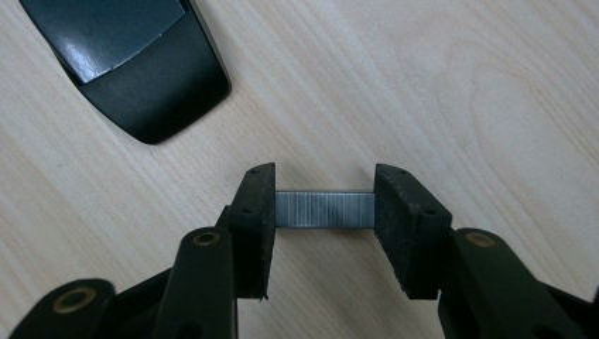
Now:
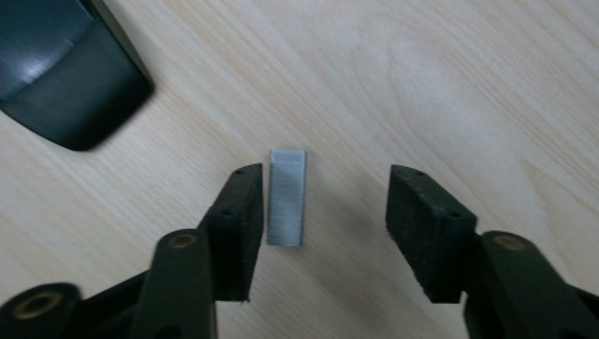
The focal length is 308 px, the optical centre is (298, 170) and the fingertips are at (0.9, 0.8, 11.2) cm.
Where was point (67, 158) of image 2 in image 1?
[133, 149]
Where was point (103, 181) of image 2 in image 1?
[166, 176]
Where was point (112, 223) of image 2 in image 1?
[168, 220]
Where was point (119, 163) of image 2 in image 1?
[184, 159]
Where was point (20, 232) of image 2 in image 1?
[76, 217]
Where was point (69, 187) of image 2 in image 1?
[131, 177]
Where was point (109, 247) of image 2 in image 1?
[162, 245]
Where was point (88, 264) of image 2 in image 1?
[138, 259]
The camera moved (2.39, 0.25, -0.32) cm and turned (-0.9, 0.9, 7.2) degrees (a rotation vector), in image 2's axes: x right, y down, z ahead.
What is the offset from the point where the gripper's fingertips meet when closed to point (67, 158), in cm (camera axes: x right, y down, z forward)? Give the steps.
Match in image 1: (133, 149)
Lens distortion: small
Without the rotation = (133, 149) rotated by (0.9, -0.9, -7.2) degrees = (125, 165)
Disparity in x = 125 - 67 = 58 px
Pixels from centre = 125 - 298 = -173 px
Depth = (focal length * move right - pixels from centre * move ahead) / disparity = (308 * 2.39 - (-173) * (-0.32)) / 58 = (736.12 - 55.36) / 58 = 680.76 / 58 = 11.7 cm
Right of the camera = (x - centre x) * depth / focal length = (67 - 298) * 11.7 / 308 = -8.8 cm
Down from the camera = (y - centre y) * depth / focal length = (158 - 170) * 11.7 / 308 = -0.5 cm
Offset = (right, down, depth) - fingertips = (-8.8, -0.5, 11.7) - (0.9, 0.8, 11.2) = (-9.7, -1.3, 0.5) cm
Would closing now pinch that exact spot? no
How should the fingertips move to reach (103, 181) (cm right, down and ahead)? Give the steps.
Match in image 1: (166, 176)
Lens distortion: small
Without the rotation = (166, 176) rotated by (0.9, -0.9, -7.2) degrees = (162, 188)
Disparity in x = 162 - 103 = 59 px
Pixels from centre = 162 - 298 = -136 px
Depth = (focal length * move right - pixels from centre * move ahead) / disparity = (308 * 2.39 - (-136) * (-0.32)) / 59 = (736.12 - 43.52) / 59 = 692.6 / 59 = 11.7 cm
Right of the camera = (x - centre x) * depth / focal length = (103 - 298) * 11.7 / 308 = -7.4 cm
Down from the camera = (y - centre y) * depth / focal length = (181 - 170) * 11.7 / 308 = 0.4 cm
Offset = (right, down, depth) - fingertips = (-7.4, 0.4, 11.7) - (0.9, 0.8, 11.2) = (-8.3, -0.4, 0.5) cm
Would closing now pinch that exact spot? no
